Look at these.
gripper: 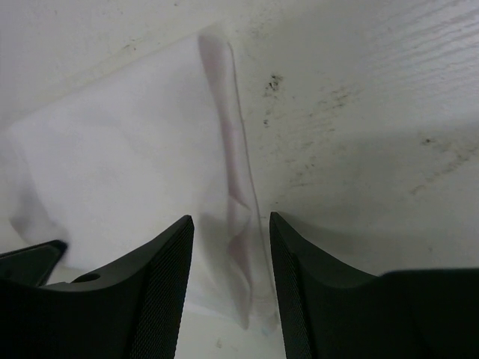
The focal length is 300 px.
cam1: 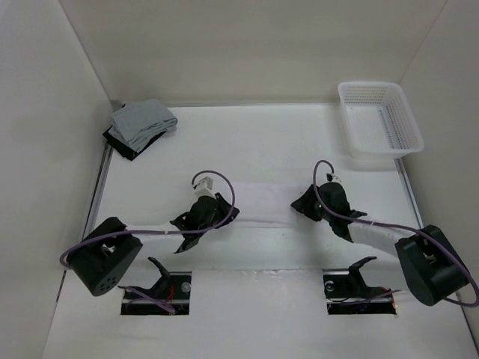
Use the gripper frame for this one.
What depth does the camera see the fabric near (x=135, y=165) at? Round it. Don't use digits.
twenty-one centimetres
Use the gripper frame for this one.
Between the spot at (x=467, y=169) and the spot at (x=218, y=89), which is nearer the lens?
the spot at (x=467, y=169)
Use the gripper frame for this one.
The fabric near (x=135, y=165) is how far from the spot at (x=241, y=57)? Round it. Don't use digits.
twelve centimetres
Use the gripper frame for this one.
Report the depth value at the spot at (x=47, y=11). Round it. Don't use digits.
twenty-five centimetres
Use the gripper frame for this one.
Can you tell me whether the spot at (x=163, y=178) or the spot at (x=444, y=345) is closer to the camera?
the spot at (x=444, y=345)
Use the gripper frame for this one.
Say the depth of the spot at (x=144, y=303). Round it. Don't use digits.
eight centimetres
